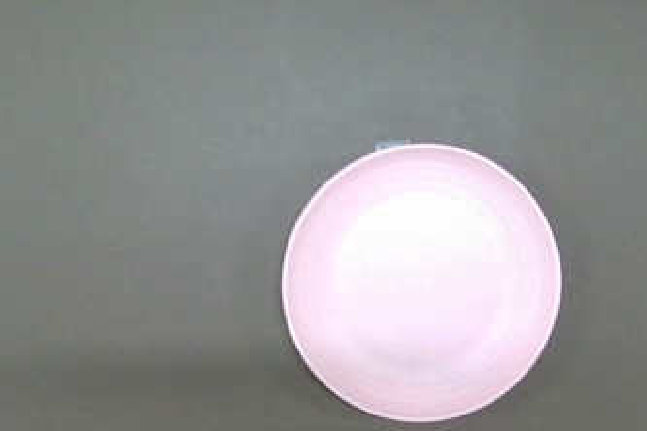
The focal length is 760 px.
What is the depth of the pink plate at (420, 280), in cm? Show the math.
Real span ≈ 19.7 cm
Edge pixels: (420, 144), (420, 420)
Apparent span = 420 - 144 = 276 px
Depth = focal length * real span / apparent span = 760 * 19.7 / 276 = 54.2 cm
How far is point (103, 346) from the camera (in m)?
0.555
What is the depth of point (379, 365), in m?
0.556
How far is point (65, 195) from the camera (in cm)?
54.1
